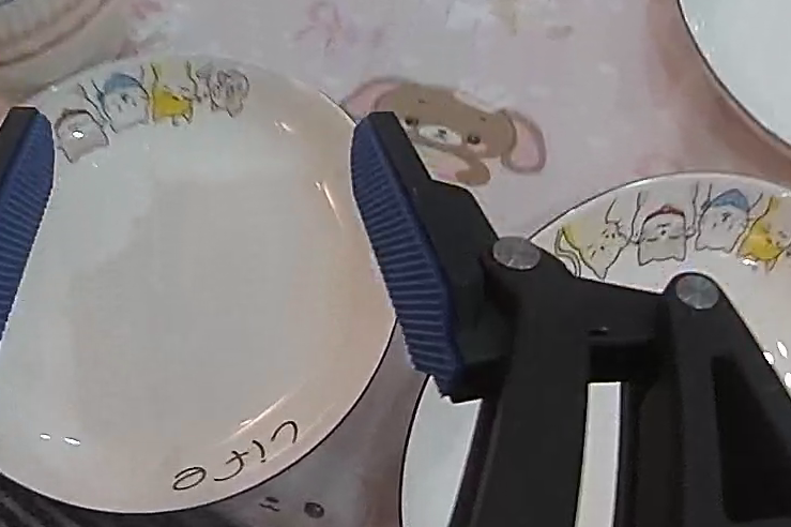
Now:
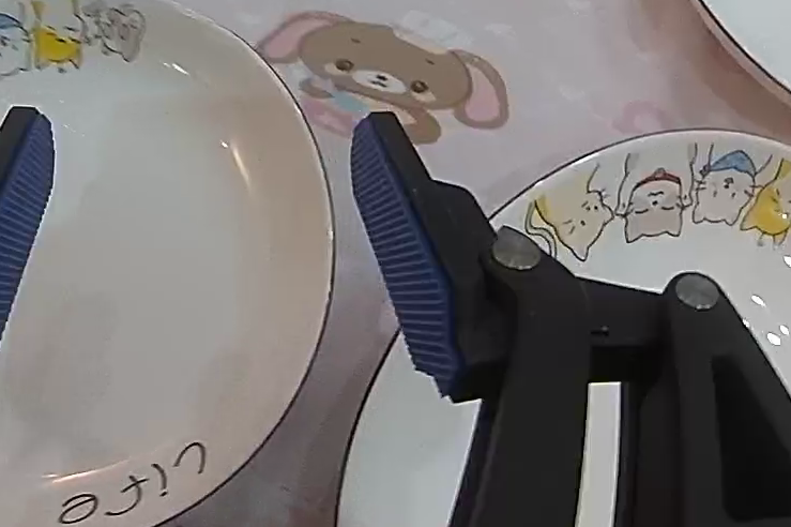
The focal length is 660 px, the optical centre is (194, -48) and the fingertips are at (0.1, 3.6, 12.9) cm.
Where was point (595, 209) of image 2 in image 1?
[613, 237]
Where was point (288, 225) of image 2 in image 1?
[367, 250]
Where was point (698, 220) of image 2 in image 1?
[700, 247]
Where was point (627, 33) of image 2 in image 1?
[648, 92]
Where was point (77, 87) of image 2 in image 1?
[188, 137]
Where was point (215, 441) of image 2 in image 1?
[304, 421]
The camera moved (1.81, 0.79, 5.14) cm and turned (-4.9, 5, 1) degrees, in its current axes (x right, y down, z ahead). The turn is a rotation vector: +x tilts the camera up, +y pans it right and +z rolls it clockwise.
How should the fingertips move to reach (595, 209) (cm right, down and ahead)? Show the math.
Match in image 1: (613, 237)
Lens distortion: too large to triangulate
Depth ~ 16.2 cm
Right of the camera ~ 12.2 cm
Down from the camera ~ 7.8 cm
From the fingertips = (right, down, depth) - fingertips = (12.2, 7.8, 16.2) - (0.1, 3.6, 12.9) = (12.1, 4.2, 3.3) cm
Between the fingers? no
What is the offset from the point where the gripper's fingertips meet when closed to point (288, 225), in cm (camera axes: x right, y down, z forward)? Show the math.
Match in image 1: (367, 250)
Lens distortion: too large to triangulate
Depth ~ 18.8 cm
Right of the camera ~ 2.9 cm
Down from the camera ~ 8.4 cm
From the fingertips = (right, down, depth) - fingertips = (2.9, 8.4, 18.8) - (0.1, 3.6, 12.9) = (2.8, 4.8, 5.9) cm
Between the fingers? no
